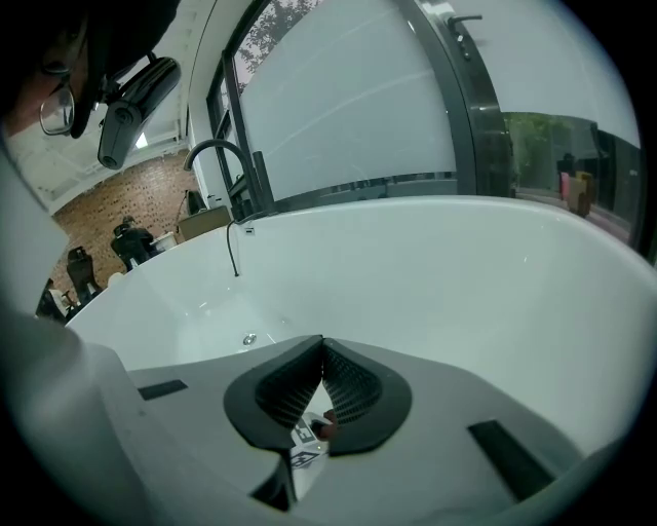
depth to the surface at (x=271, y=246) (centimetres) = 42
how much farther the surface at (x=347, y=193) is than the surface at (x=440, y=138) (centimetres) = 39
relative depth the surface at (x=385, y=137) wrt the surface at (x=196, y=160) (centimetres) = -103
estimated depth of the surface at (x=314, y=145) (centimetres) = 74
